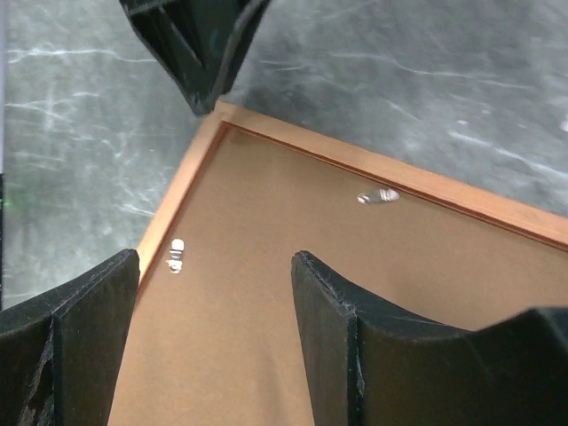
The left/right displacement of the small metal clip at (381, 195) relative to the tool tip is 0.103m right.
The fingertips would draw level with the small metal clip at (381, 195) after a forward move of 0.085m.
